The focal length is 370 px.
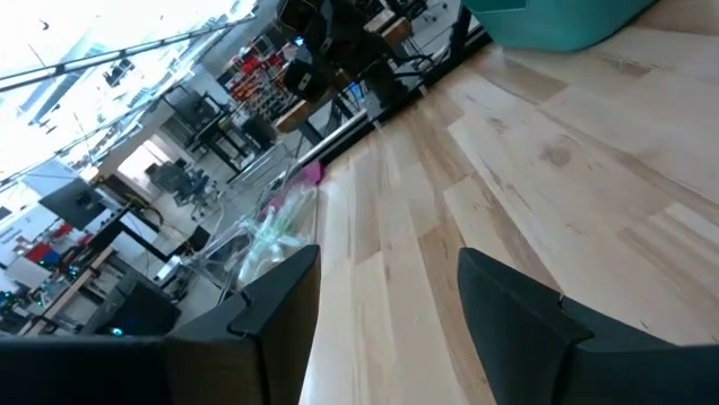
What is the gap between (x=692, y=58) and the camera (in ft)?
0.957

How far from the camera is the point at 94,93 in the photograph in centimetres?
450.3

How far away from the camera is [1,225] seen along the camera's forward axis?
3136 mm

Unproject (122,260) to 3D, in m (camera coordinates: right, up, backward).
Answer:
(-2.371, -0.583, -3.635)

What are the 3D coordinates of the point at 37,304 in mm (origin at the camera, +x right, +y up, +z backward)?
(-2564, -816, -2888)

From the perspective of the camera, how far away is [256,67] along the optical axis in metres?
4.965

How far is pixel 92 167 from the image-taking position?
4410 mm

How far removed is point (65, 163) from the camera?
4.058 metres

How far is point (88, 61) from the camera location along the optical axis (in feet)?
14.467

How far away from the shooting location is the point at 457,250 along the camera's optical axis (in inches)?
12.44

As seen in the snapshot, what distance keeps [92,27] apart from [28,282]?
301.2 centimetres

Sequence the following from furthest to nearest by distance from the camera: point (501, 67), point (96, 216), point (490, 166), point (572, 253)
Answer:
point (96, 216), point (501, 67), point (490, 166), point (572, 253)

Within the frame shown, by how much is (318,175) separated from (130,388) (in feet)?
2.218

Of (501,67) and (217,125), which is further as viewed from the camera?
(217,125)

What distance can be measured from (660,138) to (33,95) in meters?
5.676

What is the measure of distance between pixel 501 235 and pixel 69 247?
13.662 ft

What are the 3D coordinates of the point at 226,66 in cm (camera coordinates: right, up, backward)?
(-178.9, 183.3, -492.7)

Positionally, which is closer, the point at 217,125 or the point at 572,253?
the point at 572,253

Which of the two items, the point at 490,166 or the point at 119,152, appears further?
the point at 119,152

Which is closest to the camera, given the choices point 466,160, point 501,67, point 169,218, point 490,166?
point 490,166

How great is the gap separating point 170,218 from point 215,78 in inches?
76.90

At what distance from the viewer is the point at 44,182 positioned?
377.5 cm

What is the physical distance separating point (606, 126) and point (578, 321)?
0.304 m
